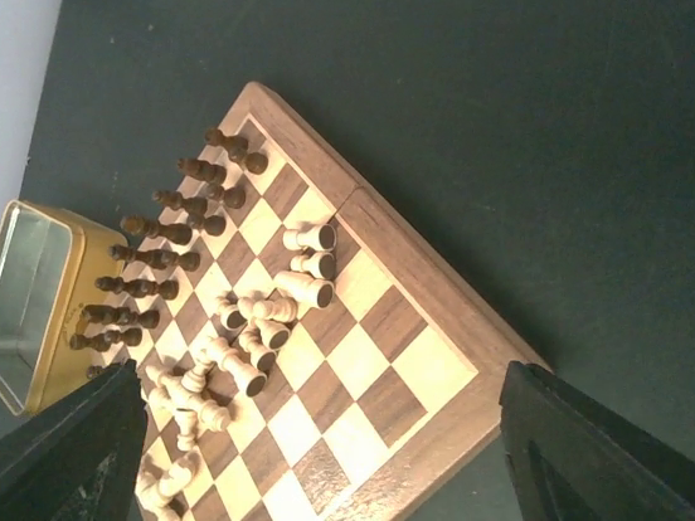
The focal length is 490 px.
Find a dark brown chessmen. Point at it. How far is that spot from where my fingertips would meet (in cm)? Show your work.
Where the fingertips would meet: pixel (322, 391), depth: about 9.6 cm
Dark brown chessmen: pixel (200, 169), depth: about 36.1 cm
Forward = object depth - fingertip depth = 36.1 - 9.6 = 26.5 cm
Right of the fingertips: about -8.1 cm
Down from the fingertips: about -7.1 cm
Distance = sqrt(forward^2 + right^2 + down^2) = sqrt(26.5^2 + (-8.1)^2 + (-7.1)^2) = 28.6 cm
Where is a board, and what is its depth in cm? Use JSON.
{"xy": [377, 404], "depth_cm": 26.1}
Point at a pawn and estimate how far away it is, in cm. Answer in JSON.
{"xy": [320, 237], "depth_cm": 28.9}
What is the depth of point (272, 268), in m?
0.326
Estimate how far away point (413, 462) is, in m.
0.243
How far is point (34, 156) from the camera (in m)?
0.690
